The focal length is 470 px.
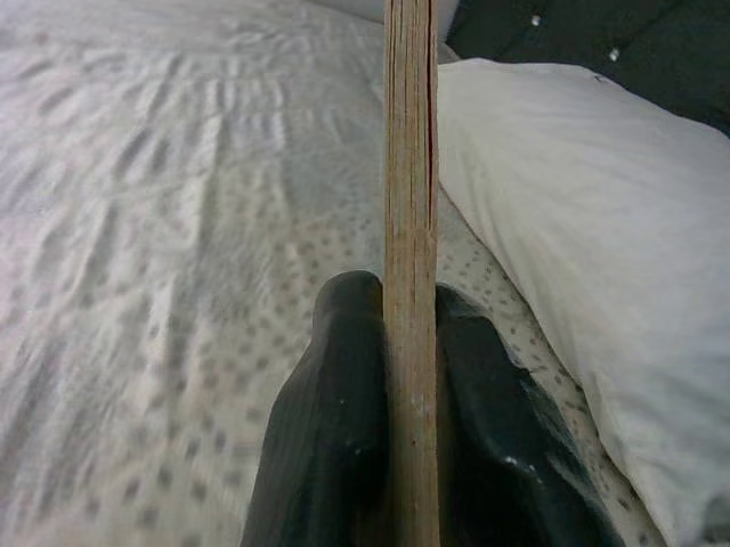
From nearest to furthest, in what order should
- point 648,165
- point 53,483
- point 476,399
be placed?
1. point 476,399
2. point 53,483
3. point 648,165

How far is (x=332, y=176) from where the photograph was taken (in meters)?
0.517

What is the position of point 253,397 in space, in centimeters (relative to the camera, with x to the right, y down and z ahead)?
(-6.7, 7.1, 26.6)

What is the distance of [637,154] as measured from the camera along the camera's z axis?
15.81 inches

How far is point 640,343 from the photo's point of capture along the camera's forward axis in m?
0.304

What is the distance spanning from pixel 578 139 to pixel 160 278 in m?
0.385

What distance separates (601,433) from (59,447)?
0.314m

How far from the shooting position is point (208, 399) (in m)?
0.256

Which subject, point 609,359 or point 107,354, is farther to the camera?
point 609,359

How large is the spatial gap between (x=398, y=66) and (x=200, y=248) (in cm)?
29.4

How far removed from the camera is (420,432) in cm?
6.5

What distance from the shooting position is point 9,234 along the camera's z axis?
11.81 inches

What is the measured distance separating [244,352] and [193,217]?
0.145 metres

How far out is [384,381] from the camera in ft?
0.211

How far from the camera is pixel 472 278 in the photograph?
46.1 cm

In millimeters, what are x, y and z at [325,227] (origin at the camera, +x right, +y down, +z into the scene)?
(-41, -42, 431)

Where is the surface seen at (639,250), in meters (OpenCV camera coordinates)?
(0.196, -0.017, 0.339)

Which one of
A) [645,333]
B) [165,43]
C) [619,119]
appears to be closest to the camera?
[645,333]

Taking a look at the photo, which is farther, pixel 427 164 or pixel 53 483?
pixel 53 483

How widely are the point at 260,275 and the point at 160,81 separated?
1.157ft

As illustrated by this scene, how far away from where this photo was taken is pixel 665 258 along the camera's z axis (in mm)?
327

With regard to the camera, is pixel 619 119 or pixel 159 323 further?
pixel 619 119

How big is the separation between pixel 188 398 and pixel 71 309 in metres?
0.092
